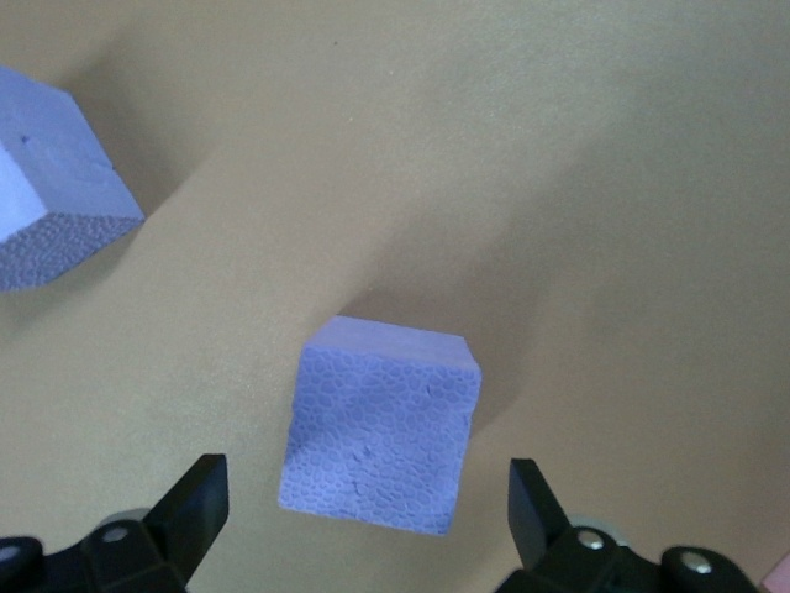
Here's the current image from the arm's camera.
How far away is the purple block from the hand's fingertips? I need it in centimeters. 2.4 cm
